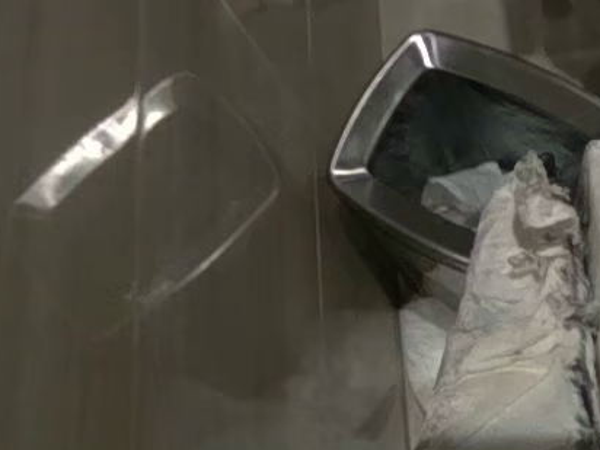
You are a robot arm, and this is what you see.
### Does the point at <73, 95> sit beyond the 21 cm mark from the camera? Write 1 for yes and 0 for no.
1

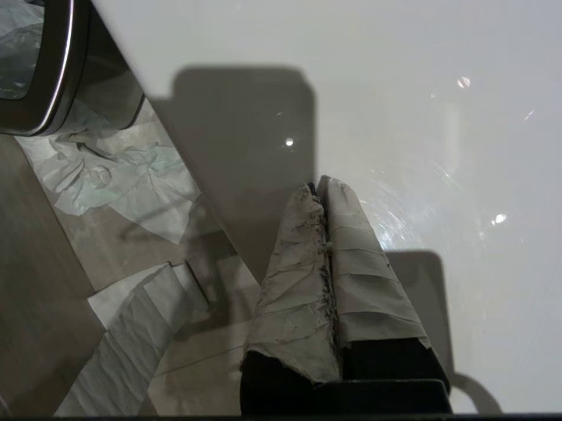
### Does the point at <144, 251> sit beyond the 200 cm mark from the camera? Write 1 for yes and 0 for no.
0

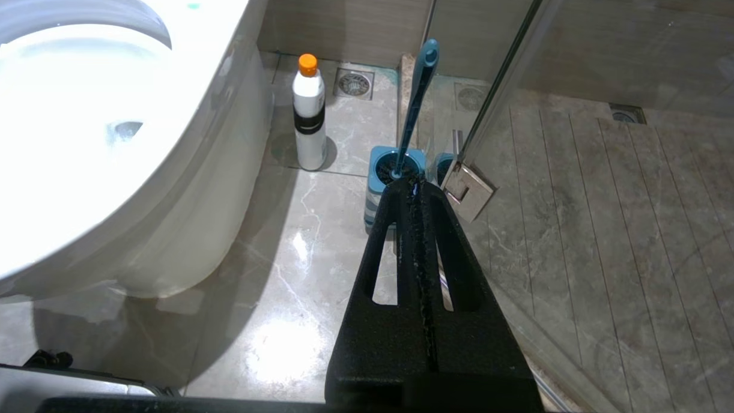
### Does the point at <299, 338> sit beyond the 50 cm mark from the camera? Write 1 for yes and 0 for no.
1

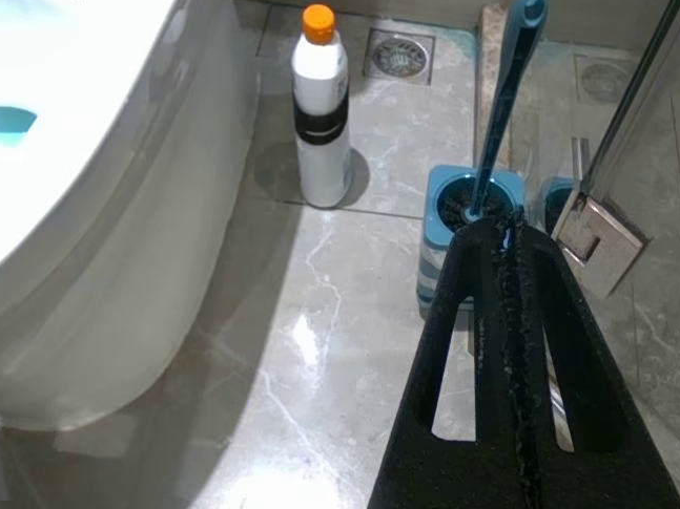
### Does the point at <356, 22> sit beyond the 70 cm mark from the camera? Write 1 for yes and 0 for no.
1

